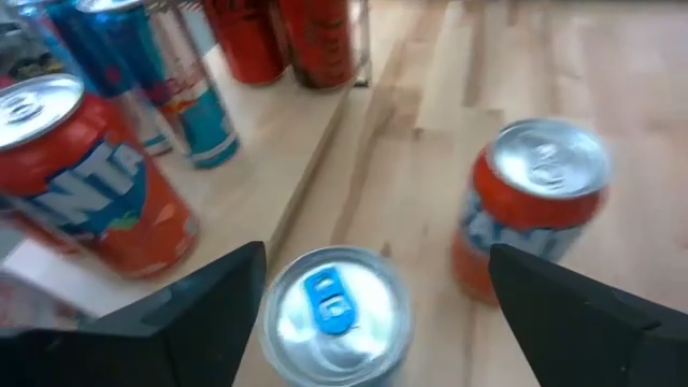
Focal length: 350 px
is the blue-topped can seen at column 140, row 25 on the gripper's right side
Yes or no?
no
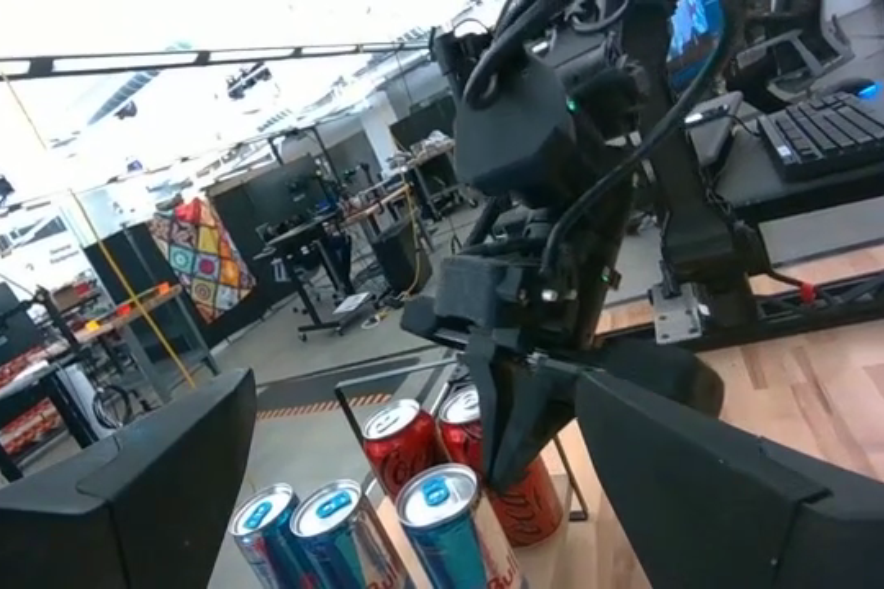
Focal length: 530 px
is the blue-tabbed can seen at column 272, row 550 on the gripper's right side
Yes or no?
no
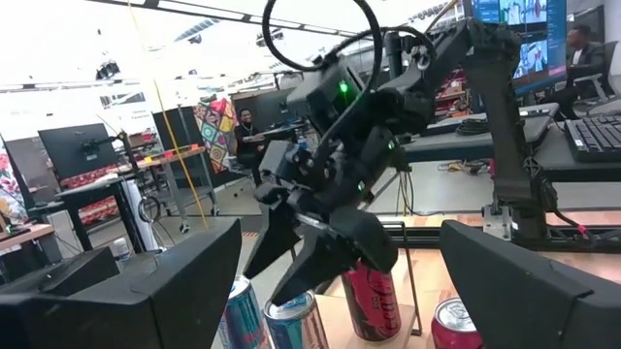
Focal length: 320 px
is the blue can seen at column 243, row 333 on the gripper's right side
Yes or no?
no
